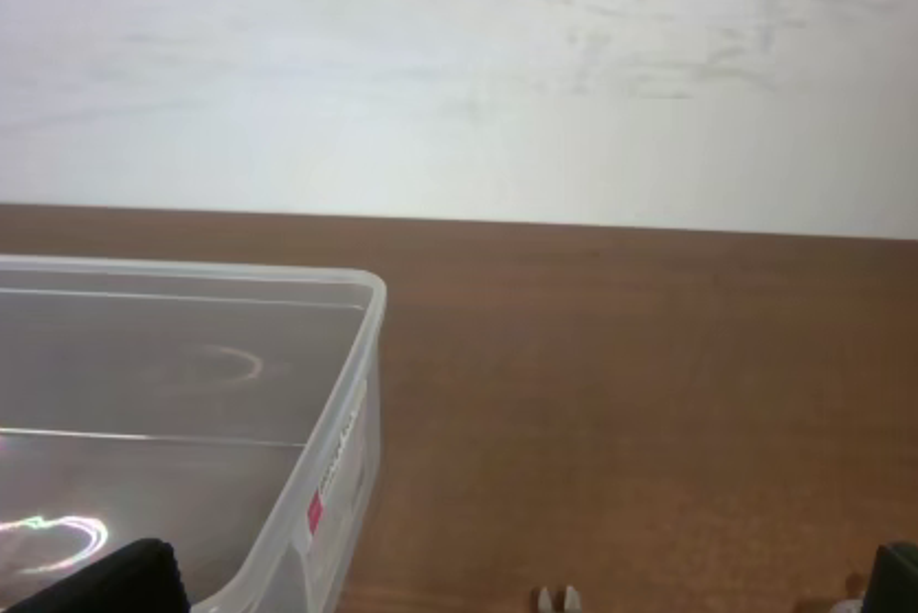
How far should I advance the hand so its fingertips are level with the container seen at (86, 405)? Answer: 9.3 inches.
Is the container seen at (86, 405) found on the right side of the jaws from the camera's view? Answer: Nope.
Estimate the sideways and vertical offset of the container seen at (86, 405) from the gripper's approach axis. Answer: Left 8.8 inches, then down 4.7 inches.
